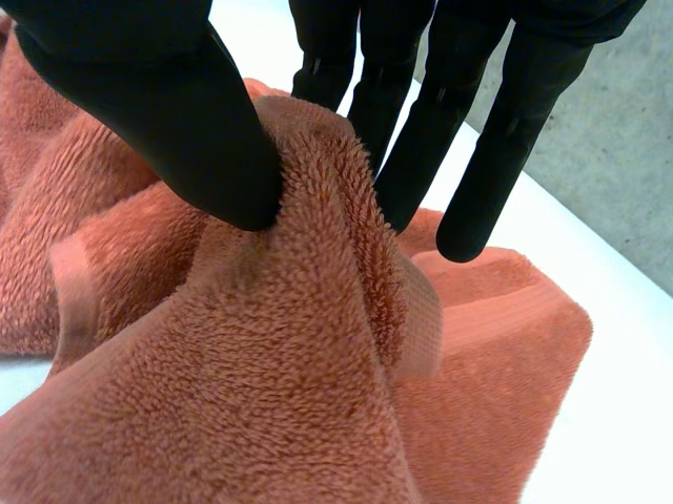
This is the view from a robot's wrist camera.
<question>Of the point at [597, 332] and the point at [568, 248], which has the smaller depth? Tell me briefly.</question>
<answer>It looks like the point at [597, 332] is nearer.</answer>
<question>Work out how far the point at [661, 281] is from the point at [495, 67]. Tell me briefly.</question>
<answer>~369 mm</answer>
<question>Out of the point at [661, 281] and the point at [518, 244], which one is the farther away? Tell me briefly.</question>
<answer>The point at [661, 281] is the more distant one.</answer>
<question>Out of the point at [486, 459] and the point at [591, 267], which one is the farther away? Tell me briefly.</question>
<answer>The point at [591, 267], it's more distant.</answer>
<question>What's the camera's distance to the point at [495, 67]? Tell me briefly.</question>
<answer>The point at [495, 67] sits about 595 mm away.</answer>
